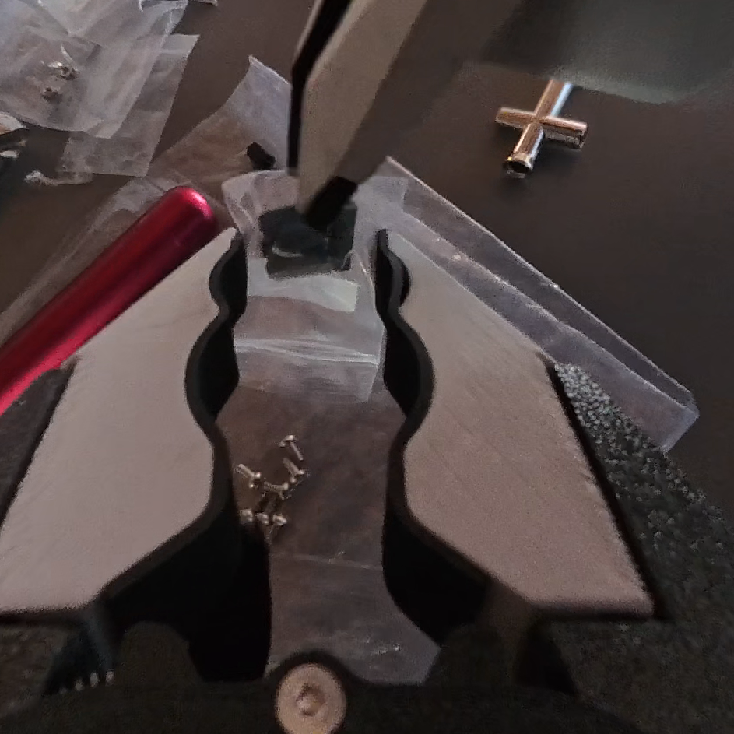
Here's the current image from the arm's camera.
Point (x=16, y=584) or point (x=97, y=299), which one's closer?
Point (x=16, y=584).
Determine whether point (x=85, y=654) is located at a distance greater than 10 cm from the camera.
No.
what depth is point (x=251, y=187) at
13 cm.
